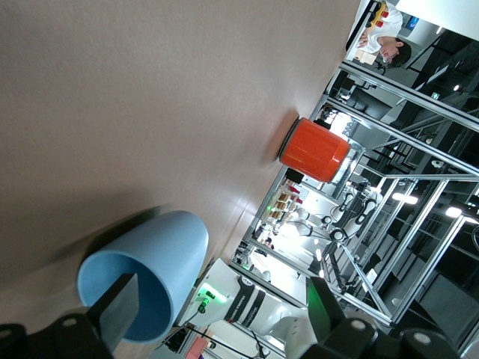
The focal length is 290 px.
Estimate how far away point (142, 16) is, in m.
0.143
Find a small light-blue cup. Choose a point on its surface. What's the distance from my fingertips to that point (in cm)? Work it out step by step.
Where the fingertips would meet: at (223, 292), depth ≈ 16.4 cm
Small light-blue cup: at (163, 250), depth ≈ 21.6 cm
Forward = object depth − fingertip depth = 21.6 − 16.4 = 5.2 cm
Right of the fingertips ≈ -4.8 cm
Down from the fingertips ≈ -1.2 cm
Straight-line distance = √(forward² + right² + down²) = √(5.2² + (-4.8)² + (-1.2)²) = 7.2 cm
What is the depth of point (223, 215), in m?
0.646
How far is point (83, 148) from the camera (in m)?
0.152
